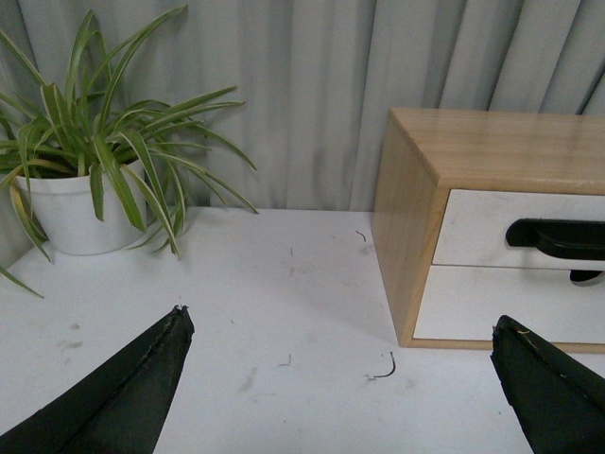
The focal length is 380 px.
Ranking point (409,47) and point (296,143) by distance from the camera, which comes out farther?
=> Point (296,143).
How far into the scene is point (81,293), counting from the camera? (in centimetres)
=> 48.6 cm.
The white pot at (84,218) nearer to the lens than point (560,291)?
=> No.
